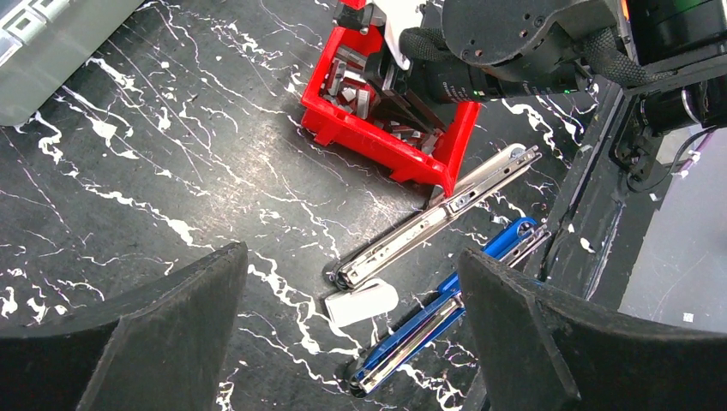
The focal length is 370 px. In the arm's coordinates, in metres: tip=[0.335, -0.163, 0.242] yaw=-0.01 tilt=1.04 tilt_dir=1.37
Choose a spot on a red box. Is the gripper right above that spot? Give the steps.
Red box: pixel (337, 126)
Where the gripper would land: (281, 256)
Error right in the image ≈ 0.036 m
Error up in the image ≈ 0.110 m
Image right, in the arm's axes = (cos(yaw), sin(yaw)) = (cos(-0.01), sin(-0.01)) = (1.000, -0.010)
Image up, in the arm's axes = (-sin(yaw), cos(yaw)) = (0.010, 1.000)
Move = error right * image right + error up * image up = 0.036 * (1.000, -0.010) + 0.110 * (0.010, 1.000) = (0.037, 0.110) m
Goal = tip + move = (0.335, -0.163) + (0.037, 0.110) = (0.372, -0.053) m
Length of the move = sqrt(0.037^2 + 0.110^2) = 0.116 m
Lined up (within 0.02 m)? 0.116 >= 0.02, so no
